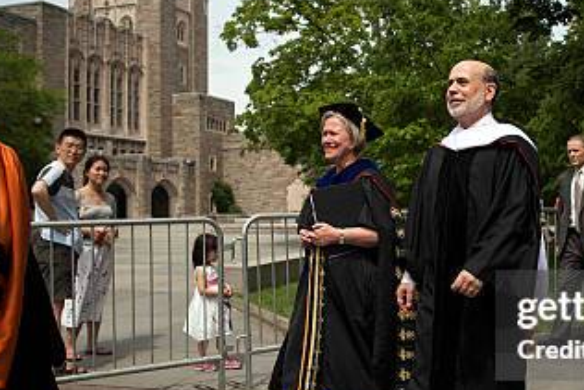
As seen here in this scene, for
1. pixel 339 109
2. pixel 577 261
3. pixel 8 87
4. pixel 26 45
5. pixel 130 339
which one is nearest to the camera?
pixel 339 109

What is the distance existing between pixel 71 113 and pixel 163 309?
2659 inches

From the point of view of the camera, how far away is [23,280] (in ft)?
9.67

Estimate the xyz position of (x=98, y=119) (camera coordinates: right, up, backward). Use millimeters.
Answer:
(-17631, 6999, -77625)

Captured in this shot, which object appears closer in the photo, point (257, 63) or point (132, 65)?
point (257, 63)

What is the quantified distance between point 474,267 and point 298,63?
63.4 feet

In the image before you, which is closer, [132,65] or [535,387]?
[535,387]

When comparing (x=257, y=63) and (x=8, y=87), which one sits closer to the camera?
(x=257, y=63)

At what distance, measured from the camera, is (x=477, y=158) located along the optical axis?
382 centimetres

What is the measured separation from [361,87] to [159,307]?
11.4 meters

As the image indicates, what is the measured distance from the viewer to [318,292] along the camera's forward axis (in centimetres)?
448

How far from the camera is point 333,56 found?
21959 mm

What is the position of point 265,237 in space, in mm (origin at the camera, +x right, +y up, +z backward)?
(-218, -360, -6928)

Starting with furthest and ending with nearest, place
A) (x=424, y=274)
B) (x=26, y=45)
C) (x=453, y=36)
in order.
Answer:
(x=26, y=45), (x=453, y=36), (x=424, y=274)

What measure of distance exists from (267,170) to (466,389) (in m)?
77.2

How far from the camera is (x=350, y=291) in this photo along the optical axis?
439 cm

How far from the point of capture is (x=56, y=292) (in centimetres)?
717

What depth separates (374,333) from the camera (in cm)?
435

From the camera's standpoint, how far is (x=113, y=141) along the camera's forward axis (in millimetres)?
78153

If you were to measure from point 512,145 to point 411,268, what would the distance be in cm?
78

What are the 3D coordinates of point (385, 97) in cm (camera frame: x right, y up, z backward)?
(191, 200, -1640)

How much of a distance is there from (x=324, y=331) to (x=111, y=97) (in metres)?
77.3

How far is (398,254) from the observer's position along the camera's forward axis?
441 centimetres
